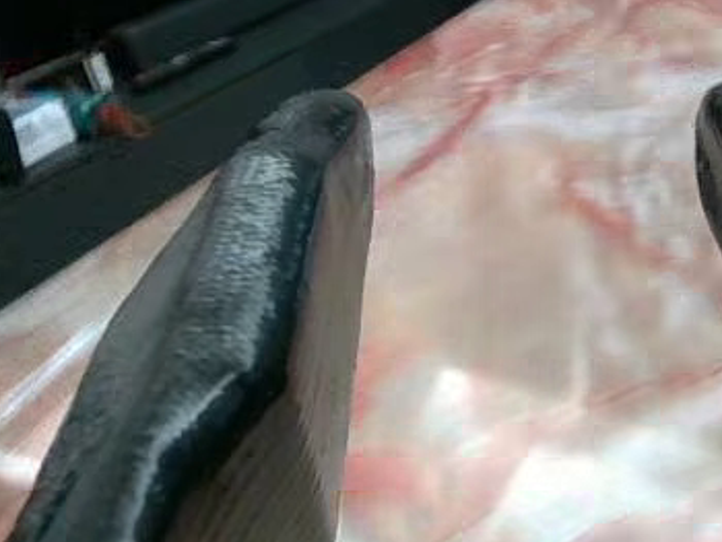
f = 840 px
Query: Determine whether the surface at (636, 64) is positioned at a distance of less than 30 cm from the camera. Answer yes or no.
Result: No
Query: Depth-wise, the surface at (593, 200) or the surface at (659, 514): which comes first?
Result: surface at (659, 514)
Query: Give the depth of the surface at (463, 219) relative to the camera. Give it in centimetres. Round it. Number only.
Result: 44
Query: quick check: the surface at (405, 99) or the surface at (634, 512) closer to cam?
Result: surface at (634, 512)
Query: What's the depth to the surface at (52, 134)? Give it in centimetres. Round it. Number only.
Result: 115
